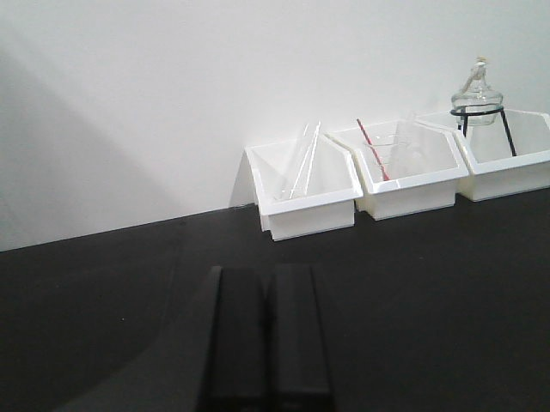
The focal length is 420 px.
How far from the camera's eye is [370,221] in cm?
65.8

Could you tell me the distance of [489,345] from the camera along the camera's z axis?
36.6 cm

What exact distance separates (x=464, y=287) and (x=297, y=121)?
454 mm

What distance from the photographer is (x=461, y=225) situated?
0.596m

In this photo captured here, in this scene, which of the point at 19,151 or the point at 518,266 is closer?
the point at 518,266

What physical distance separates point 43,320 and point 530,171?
724 millimetres

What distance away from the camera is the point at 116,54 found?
0.741 m

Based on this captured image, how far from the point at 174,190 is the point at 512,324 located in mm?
600

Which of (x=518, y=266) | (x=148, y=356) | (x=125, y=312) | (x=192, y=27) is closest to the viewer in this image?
(x=148, y=356)

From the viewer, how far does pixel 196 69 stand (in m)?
0.764

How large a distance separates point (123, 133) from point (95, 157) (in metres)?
0.068

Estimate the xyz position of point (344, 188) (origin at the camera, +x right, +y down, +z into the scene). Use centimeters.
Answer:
(12.1, 0.2, 65.6)

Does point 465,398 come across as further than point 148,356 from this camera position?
Yes

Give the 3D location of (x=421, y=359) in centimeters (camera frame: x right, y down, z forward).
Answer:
(13.2, 14.6, 36.4)

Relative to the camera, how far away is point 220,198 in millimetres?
834

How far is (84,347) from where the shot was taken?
1.530ft

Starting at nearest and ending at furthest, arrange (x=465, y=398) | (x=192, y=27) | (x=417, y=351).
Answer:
(x=465, y=398) → (x=417, y=351) → (x=192, y=27)

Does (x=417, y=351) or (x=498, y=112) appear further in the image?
(x=498, y=112)

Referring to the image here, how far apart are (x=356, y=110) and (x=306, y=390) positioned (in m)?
0.794

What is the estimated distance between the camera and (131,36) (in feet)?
2.415

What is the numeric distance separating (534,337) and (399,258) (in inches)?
7.27

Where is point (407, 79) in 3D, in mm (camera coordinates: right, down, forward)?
(275, -209, 827)

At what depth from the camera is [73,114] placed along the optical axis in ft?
2.487
